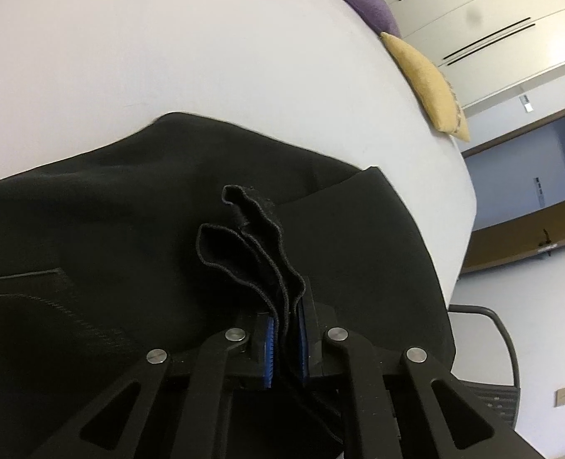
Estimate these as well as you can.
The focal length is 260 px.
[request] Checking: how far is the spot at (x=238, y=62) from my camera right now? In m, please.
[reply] 0.245 m.
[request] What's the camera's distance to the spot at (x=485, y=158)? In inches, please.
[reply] 73.3 in.
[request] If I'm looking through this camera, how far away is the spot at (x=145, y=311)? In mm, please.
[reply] 118 mm.
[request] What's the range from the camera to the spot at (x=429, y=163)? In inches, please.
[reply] 21.1 in.
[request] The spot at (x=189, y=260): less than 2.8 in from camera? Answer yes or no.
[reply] No.
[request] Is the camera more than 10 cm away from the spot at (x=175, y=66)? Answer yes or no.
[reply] Yes.
